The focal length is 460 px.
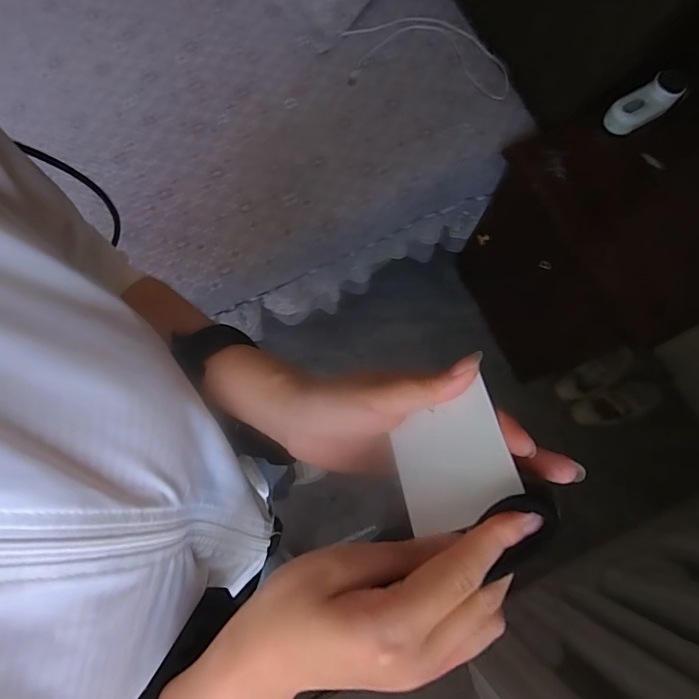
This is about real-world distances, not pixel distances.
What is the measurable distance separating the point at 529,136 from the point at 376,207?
32.2 centimetres

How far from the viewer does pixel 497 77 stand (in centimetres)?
95.3

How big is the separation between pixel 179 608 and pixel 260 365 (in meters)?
0.143

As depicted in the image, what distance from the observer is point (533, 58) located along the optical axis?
110.2 centimetres

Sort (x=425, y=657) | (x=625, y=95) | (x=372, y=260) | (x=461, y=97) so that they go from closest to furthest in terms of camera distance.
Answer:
(x=425, y=657) < (x=625, y=95) < (x=461, y=97) < (x=372, y=260)

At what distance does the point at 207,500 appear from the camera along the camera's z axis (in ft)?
0.868

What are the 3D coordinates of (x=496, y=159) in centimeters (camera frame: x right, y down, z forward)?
(29.4, -38.1, 93.0)

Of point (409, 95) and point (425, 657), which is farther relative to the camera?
point (409, 95)

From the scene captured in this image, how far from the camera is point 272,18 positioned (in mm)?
1011

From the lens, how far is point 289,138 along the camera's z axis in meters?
0.950

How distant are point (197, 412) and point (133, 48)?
1047 mm

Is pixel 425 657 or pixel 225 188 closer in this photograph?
pixel 425 657

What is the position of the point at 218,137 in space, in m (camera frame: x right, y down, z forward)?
(-0.267, -0.432, 0.926)

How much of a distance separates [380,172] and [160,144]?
0.434m

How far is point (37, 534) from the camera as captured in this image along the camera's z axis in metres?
0.154

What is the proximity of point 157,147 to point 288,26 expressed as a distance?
412 millimetres

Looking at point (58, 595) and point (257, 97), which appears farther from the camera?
point (257, 97)

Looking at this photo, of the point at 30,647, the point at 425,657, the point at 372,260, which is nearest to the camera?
the point at 30,647

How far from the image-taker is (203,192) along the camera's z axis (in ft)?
2.868

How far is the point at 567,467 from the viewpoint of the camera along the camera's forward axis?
20.8cm

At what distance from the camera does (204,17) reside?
97.9 cm

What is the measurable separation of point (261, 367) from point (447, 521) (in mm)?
142

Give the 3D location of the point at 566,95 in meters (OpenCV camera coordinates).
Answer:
(0.521, -0.611, 1.120)
